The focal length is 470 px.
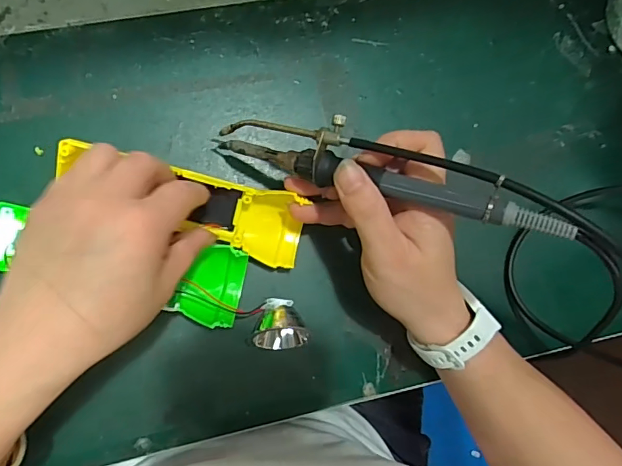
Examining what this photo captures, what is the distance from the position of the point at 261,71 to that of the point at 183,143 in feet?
0.25

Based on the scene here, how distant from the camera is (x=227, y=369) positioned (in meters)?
0.32

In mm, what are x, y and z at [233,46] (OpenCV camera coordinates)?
(-57, -135, 337)

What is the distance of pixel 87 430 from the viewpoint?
11.95 inches

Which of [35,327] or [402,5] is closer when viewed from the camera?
[35,327]

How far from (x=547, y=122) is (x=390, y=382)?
236 millimetres

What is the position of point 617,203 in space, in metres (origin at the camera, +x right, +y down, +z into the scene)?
(0.240, -0.023, 0.382)

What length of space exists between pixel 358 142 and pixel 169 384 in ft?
0.67

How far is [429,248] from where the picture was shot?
265mm

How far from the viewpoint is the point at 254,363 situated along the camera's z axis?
32.5 centimetres

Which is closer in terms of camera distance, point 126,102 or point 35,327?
point 35,327

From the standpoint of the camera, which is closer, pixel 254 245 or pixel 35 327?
pixel 35 327

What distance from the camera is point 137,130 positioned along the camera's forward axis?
1.054 ft

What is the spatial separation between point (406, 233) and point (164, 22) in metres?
0.23

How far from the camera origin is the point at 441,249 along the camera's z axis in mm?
269

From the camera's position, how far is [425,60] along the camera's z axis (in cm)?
36.4

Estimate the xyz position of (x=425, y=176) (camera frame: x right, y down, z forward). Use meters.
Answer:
(0.063, -0.032, 0.266)

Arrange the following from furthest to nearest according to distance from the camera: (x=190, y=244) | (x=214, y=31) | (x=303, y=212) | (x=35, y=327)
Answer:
(x=214, y=31), (x=303, y=212), (x=190, y=244), (x=35, y=327)

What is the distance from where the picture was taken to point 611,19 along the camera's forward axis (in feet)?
1.28

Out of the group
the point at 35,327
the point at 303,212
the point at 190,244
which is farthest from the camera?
the point at 303,212

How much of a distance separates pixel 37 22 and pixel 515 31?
357 millimetres

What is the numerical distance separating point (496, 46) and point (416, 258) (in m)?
0.22

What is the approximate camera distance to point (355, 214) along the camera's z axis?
0.846ft
